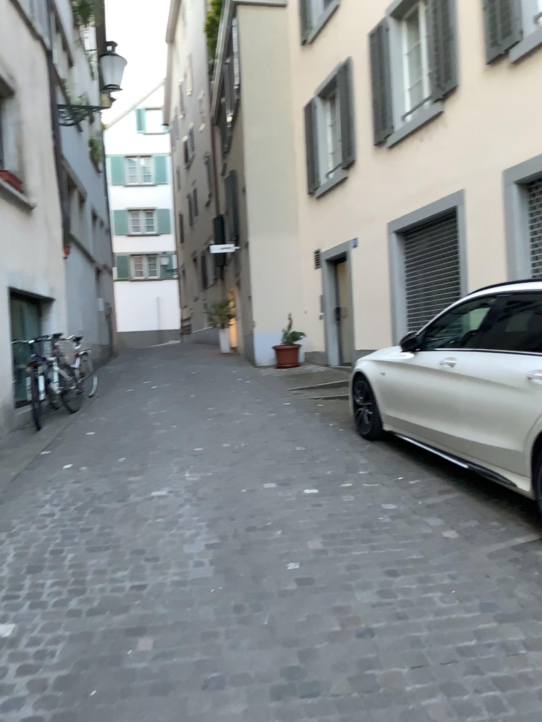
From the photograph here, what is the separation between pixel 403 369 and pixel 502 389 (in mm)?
1270

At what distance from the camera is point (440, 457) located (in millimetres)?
4477

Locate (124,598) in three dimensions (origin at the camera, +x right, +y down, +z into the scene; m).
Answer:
(-0.68, 1.14, 2.79)

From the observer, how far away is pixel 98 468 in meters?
4.94

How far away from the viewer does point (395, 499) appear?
4035 mm

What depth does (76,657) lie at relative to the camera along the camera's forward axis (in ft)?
7.69

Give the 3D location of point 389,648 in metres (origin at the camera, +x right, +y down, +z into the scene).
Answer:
(0.47, 1.16, 2.36)

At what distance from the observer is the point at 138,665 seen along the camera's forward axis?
2.28 m

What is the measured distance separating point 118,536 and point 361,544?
1.41 meters

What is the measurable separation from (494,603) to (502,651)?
0.36m

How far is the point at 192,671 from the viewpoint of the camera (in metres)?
2.24

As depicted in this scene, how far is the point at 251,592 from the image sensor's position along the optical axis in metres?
2.82

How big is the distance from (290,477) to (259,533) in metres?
1.13

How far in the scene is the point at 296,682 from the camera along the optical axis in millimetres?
2172

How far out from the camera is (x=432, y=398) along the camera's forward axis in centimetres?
442

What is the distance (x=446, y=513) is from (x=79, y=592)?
220 centimetres

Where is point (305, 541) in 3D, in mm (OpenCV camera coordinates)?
(198, 1067, 3398)
